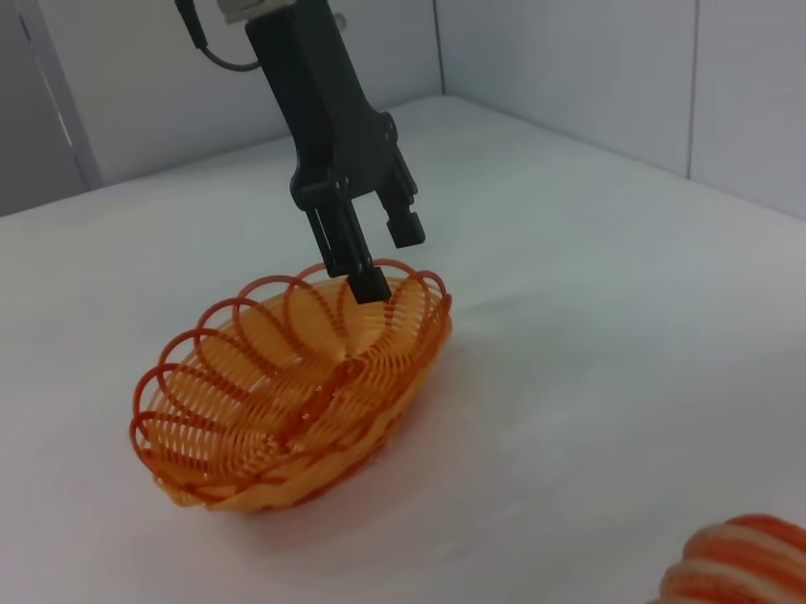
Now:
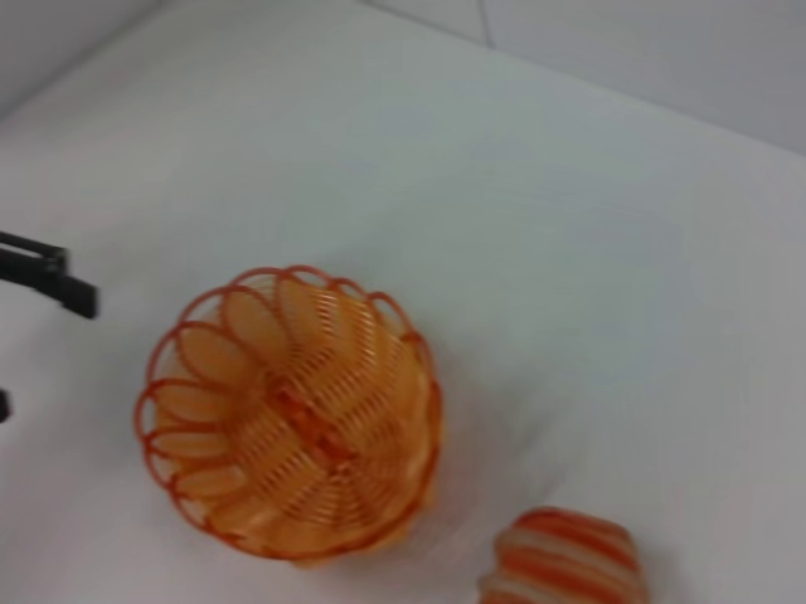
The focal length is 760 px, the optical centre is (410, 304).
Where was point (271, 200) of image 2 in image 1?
[451, 252]
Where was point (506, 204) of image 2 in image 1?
[702, 290]
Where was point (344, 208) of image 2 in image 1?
[525, 268]
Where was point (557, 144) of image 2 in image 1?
[759, 255]
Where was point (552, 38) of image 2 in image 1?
[765, 170]
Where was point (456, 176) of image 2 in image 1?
[647, 263]
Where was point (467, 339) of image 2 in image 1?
[651, 385]
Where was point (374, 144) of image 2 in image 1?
[563, 229]
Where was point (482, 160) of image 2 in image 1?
[677, 255]
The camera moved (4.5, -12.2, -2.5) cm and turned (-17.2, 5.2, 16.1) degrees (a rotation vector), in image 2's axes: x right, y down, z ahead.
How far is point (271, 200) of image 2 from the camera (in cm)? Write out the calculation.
In image 1: (451, 252)
Lens distortion: small
Without the rotation = (451, 252) rotated by (17.2, -5.2, -16.1) degrees = (332, 13)
Shift in y = 13 - 200 = -187 px
Pixels from centre = 13 - 304 = -291 px
Depth = (focal length × move down - pixels from centre × move ahead) / shift = (760 × (-12.2) - (-291) × (-2.5)) / (-187) = (-9272 - 727.5) / (-187) = -9999.5 / (-187) = 53.5 cm
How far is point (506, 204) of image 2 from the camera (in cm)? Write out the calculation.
In image 1: (702, 290)
Lens distortion: small
Without the rotation = (702, 290) rotated by (17.2, -5.2, -16.1) degrees = (594, -16)
Shift in y = -16 - 204 = -220 px
Pixels from centre = -16 - 304 = -320 px
Depth = (focal length × move down - pixels from centre × move ahead) / shift = (760 × (-12.2) - (-320) × (-2.5)) / (-220) = (-9272 - 800) / (-220) = -10072 / (-220) = 45.8 cm
